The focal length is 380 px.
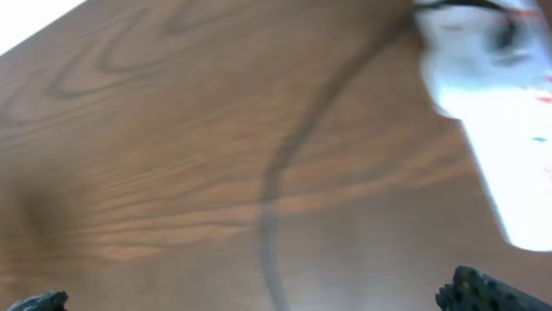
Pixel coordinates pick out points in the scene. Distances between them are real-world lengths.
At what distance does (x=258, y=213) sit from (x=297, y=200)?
4.0 cm

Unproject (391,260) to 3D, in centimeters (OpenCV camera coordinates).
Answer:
(9.4, 8.7, 32.0)

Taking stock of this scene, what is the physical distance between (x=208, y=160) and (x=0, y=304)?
1.212ft

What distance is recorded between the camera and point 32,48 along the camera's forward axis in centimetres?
52.5

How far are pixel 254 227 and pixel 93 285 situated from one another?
21.8 cm

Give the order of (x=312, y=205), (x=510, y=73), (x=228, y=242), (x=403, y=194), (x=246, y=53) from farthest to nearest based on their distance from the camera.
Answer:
(x=246, y=53) → (x=228, y=242) → (x=312, y=205) → (x=403, y=194) → (x=510, y=73)

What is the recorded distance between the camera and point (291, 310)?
0.341 m

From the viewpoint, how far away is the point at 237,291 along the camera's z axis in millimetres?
361

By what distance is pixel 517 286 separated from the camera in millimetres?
288

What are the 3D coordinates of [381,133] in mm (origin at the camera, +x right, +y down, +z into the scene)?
(90, -18, 338)

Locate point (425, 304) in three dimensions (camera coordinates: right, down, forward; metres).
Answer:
(0.117, 0.118, 0.306)

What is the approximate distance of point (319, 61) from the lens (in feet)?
1.210

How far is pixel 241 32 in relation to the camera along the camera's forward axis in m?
0.404

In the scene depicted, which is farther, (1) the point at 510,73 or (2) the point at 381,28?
(2) the point at 381,28

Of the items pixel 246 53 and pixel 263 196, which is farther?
pixel 246 53

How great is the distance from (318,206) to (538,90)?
18.2cm

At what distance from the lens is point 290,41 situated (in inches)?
15.08

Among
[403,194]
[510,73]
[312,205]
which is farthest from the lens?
[312,205]

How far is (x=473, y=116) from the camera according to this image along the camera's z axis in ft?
0.964

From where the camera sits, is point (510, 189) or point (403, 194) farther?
point (403, 194)

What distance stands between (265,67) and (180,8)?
5.42 inches

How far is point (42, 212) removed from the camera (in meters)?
0.470

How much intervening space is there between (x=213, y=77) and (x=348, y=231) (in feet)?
0.693
